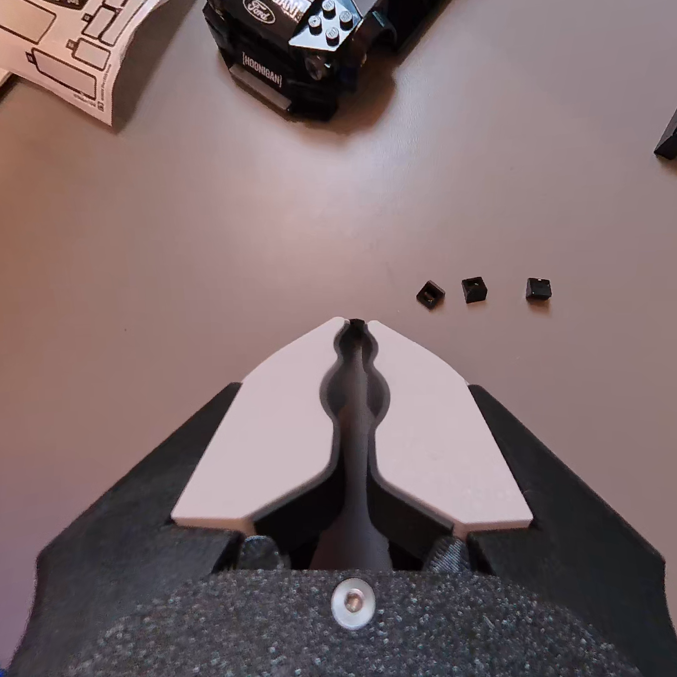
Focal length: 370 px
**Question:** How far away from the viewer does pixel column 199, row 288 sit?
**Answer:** approximately 15.9 centimetres

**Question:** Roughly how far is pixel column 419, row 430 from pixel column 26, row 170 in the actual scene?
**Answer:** approximately 20.6 centimetres

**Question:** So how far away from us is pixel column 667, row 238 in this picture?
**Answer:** approximately 13.9 centimetres

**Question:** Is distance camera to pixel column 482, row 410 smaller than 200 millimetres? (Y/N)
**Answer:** Y

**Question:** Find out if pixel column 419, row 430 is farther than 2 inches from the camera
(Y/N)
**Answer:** Y

